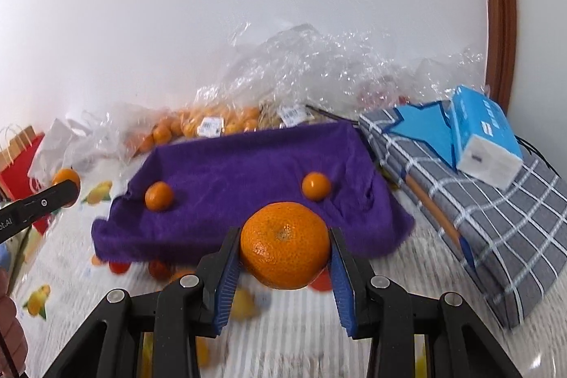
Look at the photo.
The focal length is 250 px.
After mirroring the image horizontally, which of the two has the larger x coordinate, the blue tissue pack or the larger mandarin at (285, 244)?
(A) the larger mandarin
(B) the blue tissue pack
A
In the picture, is moving to the blue tissue pack from the centre a move away from or towards the left edge?
(A) away from
(B) towards
A
With y measured upward from the image's bottom edge, is the y of the blue tissue pack less than the y of the larger mandarin at (285, 244)?
(A) no
(B) yes
A
To make the blue tissue pack as far from the camera as the larger mandarin at (285, 244), which way would the blue tissue pack need to move, toward the camera or away from the camera?
(A) away from the camera
(B) toward the camera
B
